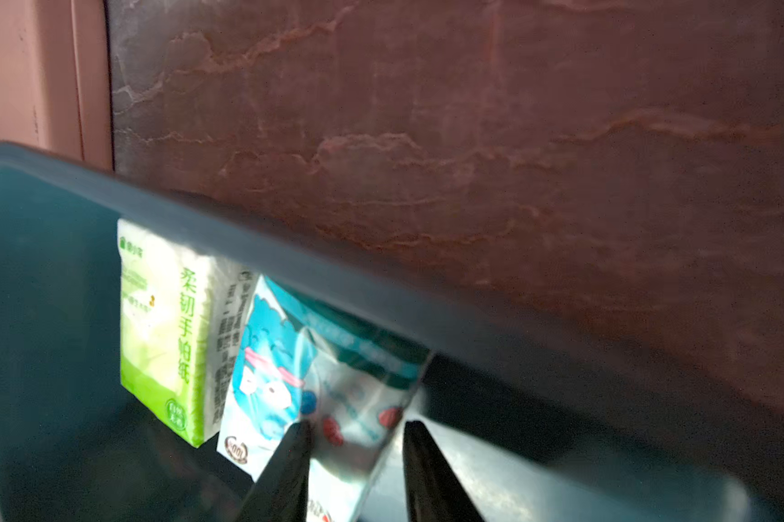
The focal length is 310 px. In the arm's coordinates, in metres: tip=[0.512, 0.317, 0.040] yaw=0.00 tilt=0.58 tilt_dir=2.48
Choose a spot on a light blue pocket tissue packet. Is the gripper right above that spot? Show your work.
Light blue pocket tissue packet: at (282, 377)
Going straight down, the gripper lands at: (354, 440)
Offset right in the image ≈ -0.017 m
Offset up in the image ≈ 0.021 m
Image right, in the arm's axes = (cos(yaw), sin(yaw)) = (cos(0.00), sin(0.00)) = (1.000, 0.000)
Image up, in the arm's axes = (-sin(yaw), cos(yaw)) = (0.000, 1.000)
Move = offset right × image right + offset up × image up = -0.017 × (1.000, 0.000) + 0.021 × (0.000, 1.000) = (-0.017, 0.021) m
Target = tip + move = (0.512, 0.317) + (-0.017, 0.021) = (0.495, 0.338) m
Distance to move = √((-0.017)² + 0.021²) = 0.027 m
Lined up (within 0.02 m)? 0.027 ≥ 0.02, so no
